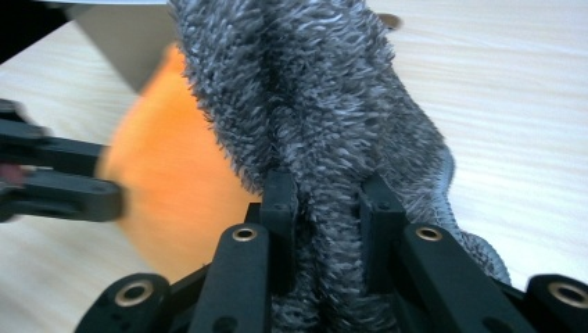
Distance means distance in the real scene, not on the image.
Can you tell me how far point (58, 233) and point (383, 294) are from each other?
0.908 ft

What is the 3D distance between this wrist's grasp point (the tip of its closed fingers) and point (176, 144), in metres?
0.058

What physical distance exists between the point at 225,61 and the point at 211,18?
0.038ft

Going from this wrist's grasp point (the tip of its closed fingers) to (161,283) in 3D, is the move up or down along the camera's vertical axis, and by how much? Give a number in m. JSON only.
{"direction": "down", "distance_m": 0.017}

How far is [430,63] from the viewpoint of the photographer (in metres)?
0.312

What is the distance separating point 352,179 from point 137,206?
0.300ft

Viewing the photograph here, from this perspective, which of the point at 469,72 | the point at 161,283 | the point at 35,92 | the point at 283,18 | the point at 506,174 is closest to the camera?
the point at 161,283

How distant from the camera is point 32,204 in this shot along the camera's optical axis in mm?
128

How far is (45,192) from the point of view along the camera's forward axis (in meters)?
0.129

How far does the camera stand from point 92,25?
271 mm

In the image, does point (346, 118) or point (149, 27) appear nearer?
point (346, 118)

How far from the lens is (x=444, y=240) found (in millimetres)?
68

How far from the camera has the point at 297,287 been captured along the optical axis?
3.28 inches

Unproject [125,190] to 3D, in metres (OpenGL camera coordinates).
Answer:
(-0.070, -0.010, -0.125)

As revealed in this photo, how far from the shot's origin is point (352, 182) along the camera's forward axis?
3.35 inches

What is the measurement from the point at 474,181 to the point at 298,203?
0.608ft

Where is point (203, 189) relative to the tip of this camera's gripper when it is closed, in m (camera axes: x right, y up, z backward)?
(-0.043, -0.002, -0.001)

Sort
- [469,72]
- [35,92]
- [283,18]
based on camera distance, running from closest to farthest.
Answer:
[283,18]
[469,72]
[35,92]

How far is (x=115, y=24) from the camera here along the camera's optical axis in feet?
0.854

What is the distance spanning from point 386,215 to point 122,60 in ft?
1.082

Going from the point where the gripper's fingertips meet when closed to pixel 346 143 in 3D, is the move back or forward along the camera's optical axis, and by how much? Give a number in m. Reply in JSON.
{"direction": "back", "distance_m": 0.029}

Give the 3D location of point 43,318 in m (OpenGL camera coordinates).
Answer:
(-0.171, -0.104, -0.205)

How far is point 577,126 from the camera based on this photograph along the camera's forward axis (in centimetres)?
23.5

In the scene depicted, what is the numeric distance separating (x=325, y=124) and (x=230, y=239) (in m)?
0.040

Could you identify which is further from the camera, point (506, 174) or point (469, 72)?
point (469, 72)

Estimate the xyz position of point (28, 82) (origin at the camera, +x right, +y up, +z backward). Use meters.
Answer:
(-0.373, 0.118, -0.421)

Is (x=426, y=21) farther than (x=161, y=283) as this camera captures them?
Yes
